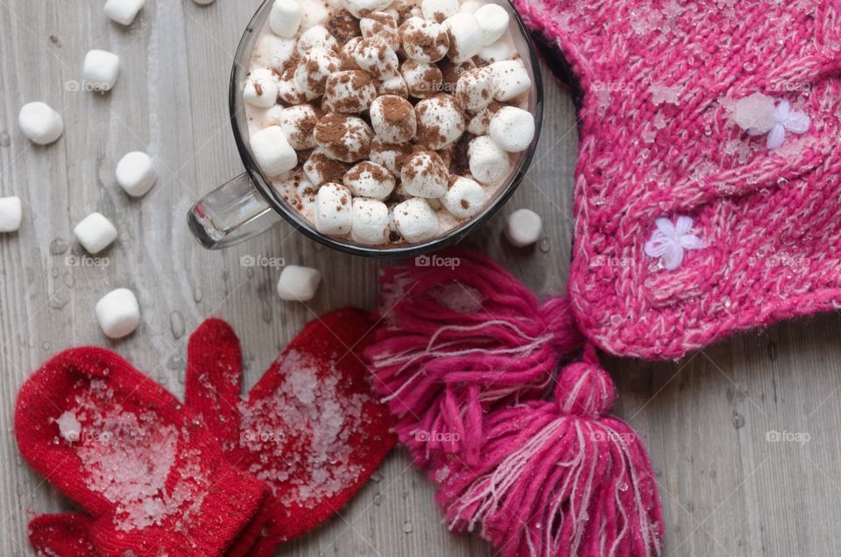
The distance from the camera to the mini marshmallow @ (343, 137) comes out to 37.7 centimetres.
Going straight from the mini marshmallow @ (343, 137) to the scattered marshmallow on table @ (118, 313) covers 12.0 centimetres.
Measured point to point, the white flower embroidery @ (672, 241) and the pink yarn tassel @ (462, 349) are 8.3 centimetres apart.
